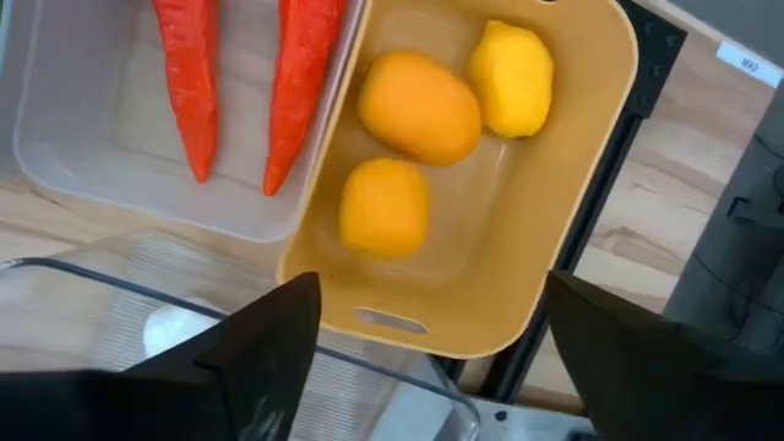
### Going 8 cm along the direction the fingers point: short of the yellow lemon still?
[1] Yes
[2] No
[1] Yes

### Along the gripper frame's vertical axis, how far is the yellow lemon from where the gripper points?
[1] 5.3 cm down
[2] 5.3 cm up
[2] 5.3 cm up

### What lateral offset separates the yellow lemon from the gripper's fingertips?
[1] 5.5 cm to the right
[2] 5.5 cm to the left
[1] 5.5 cm to the right

